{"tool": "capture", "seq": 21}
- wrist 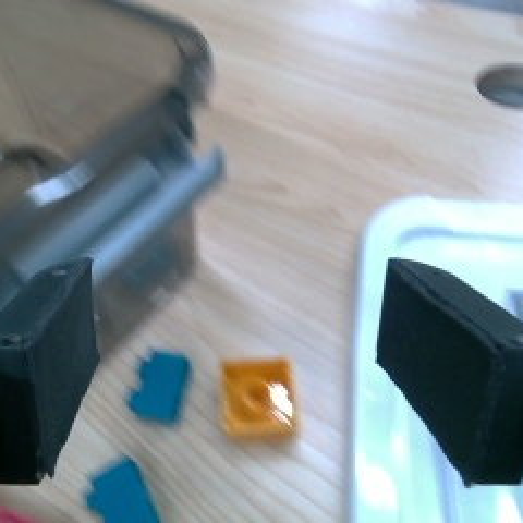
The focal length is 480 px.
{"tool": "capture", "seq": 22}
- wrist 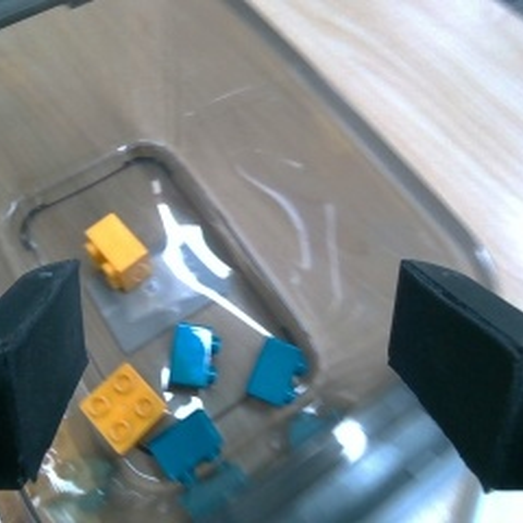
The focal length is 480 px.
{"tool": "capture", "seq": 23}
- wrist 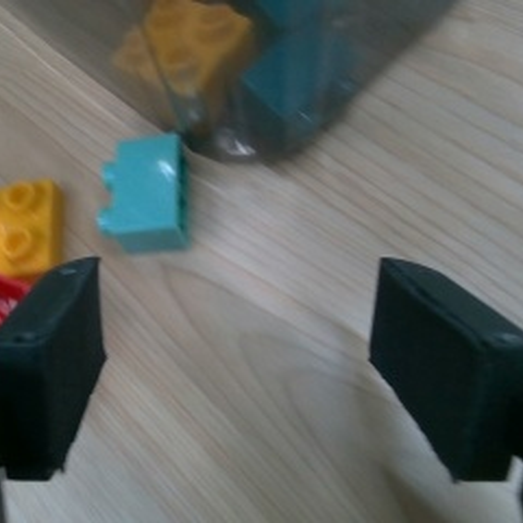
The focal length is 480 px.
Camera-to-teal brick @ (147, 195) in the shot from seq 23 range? 133 mm
